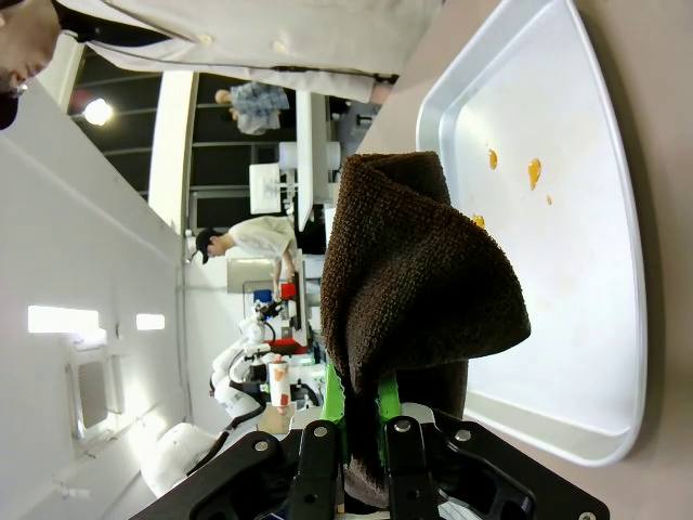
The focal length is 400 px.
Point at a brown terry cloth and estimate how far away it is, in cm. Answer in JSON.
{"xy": [422, 293], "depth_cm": 11.5}
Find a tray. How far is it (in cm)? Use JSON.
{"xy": [523, 96], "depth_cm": 29.7}
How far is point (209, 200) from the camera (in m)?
5.73
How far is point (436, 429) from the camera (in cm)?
9.9
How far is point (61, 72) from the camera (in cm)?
420.4
